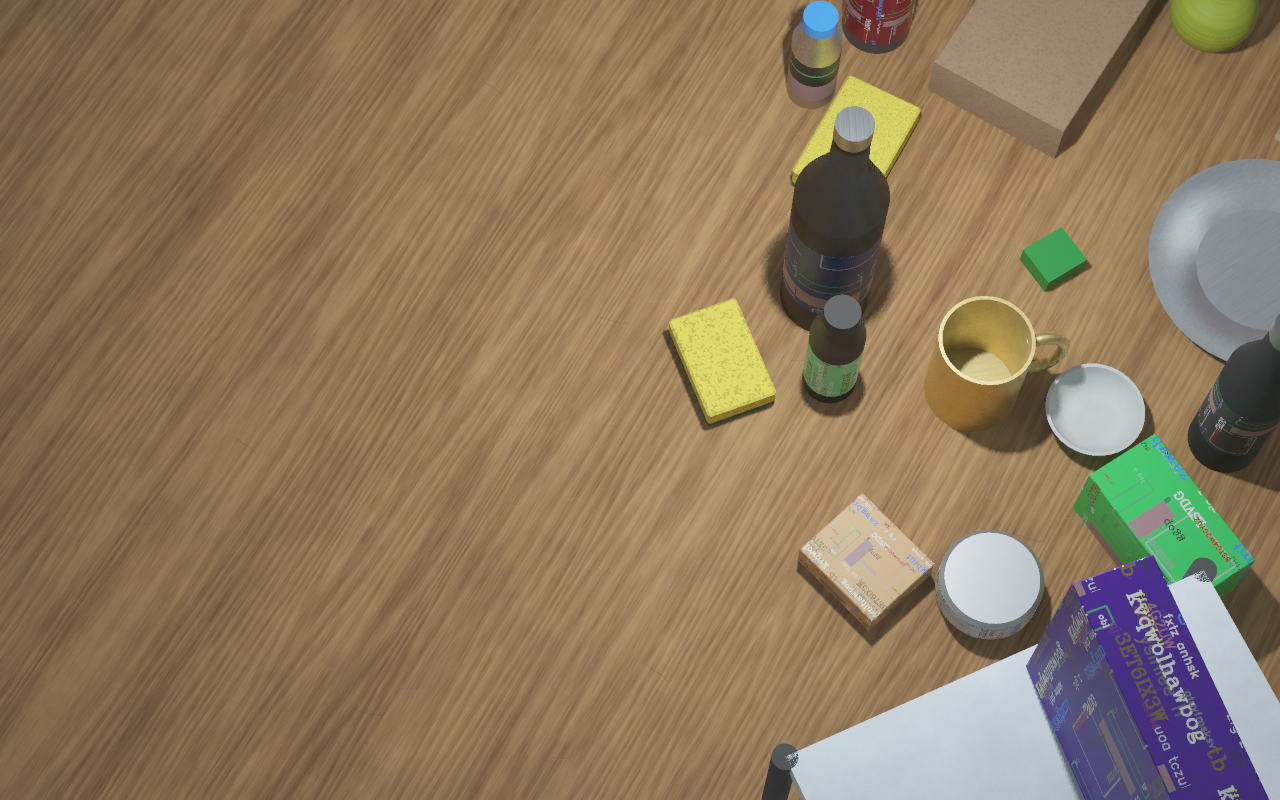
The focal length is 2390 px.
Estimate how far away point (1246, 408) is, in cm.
187.0
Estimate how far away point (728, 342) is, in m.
2.008
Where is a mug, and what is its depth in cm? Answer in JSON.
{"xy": [984, 354], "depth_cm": 202.8}
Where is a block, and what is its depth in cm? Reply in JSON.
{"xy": [1053, 259], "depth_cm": 204.5}
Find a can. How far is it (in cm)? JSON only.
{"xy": [989, 584], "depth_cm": 191.7}
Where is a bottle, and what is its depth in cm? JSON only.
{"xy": [834, 350], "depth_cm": 192.0}
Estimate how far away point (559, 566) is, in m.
1.958
